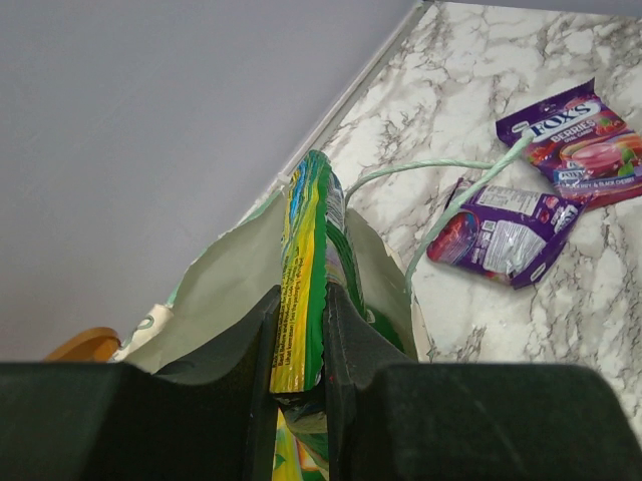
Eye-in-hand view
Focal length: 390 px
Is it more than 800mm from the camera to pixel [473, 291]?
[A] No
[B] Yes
A
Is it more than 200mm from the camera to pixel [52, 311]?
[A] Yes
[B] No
A
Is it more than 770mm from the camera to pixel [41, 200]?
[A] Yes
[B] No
B
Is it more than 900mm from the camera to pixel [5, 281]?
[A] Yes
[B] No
B
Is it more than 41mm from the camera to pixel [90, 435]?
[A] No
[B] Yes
A
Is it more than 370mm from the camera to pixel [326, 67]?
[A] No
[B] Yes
B
